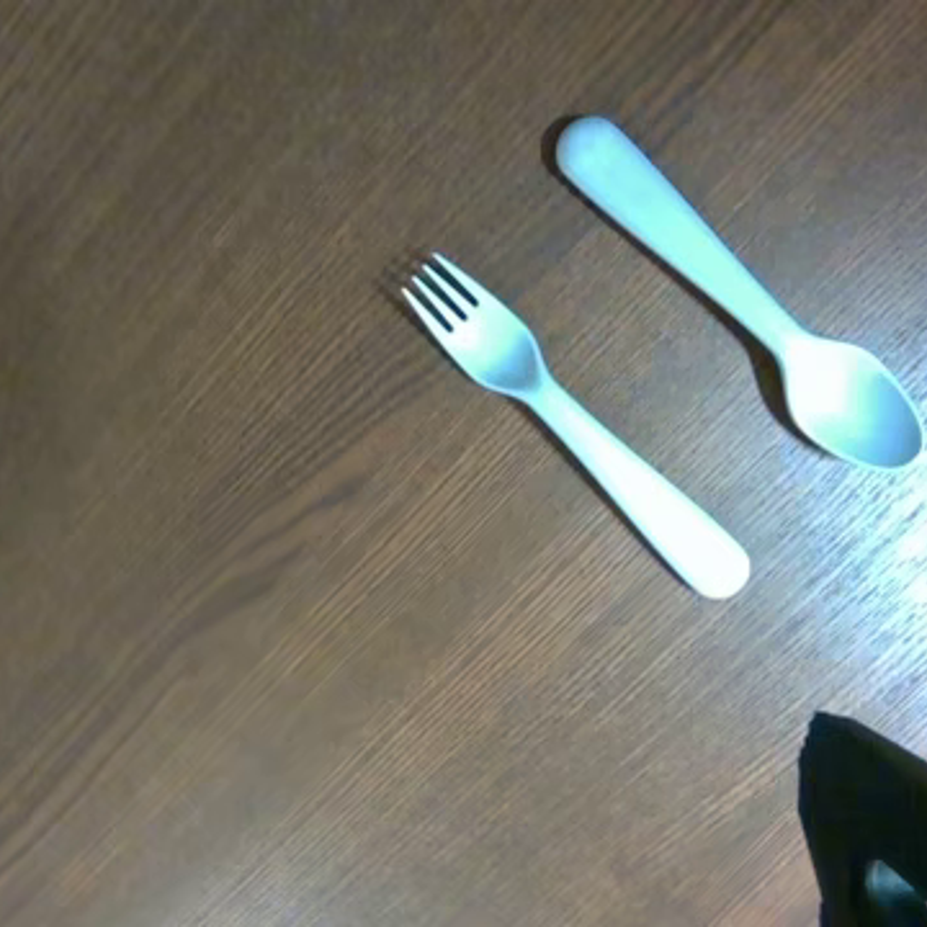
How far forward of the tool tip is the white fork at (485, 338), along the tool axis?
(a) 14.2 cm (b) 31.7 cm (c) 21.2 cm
(c) 21.2 cm
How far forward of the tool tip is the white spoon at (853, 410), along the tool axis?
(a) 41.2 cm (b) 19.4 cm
(b) 19.4 cm
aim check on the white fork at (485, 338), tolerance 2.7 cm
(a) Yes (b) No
(b) No
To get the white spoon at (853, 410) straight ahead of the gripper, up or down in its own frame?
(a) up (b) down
(b) down
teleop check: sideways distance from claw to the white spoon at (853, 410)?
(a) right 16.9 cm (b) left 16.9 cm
(a) right 16.9 cm
